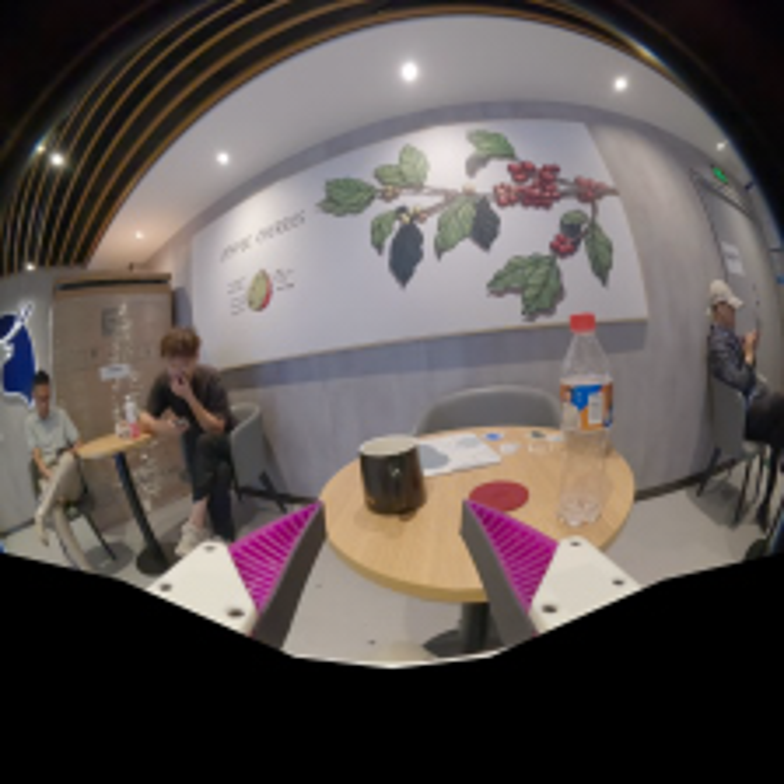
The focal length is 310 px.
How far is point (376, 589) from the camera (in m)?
1.218
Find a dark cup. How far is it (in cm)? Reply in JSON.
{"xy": [390, 477], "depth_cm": 41.6}
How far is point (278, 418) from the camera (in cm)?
199.6
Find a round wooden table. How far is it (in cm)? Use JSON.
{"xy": [393, 533], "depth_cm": 38.0}
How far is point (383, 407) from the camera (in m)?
1.722
